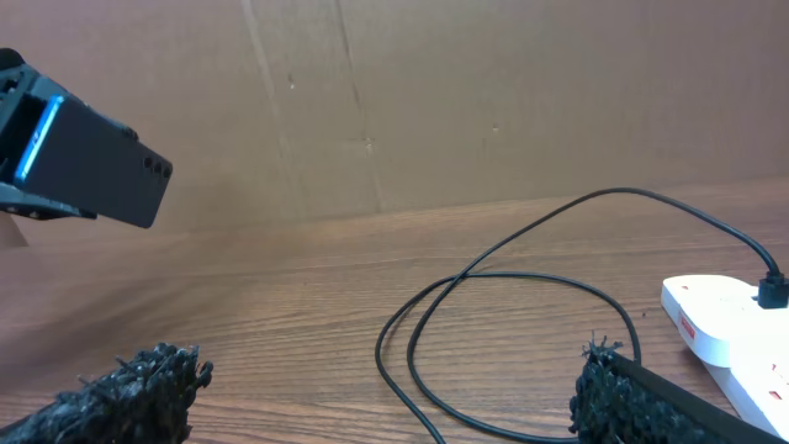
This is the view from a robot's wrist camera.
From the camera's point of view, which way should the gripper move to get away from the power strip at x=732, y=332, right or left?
left
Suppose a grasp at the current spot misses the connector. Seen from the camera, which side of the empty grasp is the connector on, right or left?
right
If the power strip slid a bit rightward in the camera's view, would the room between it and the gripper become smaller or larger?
larger
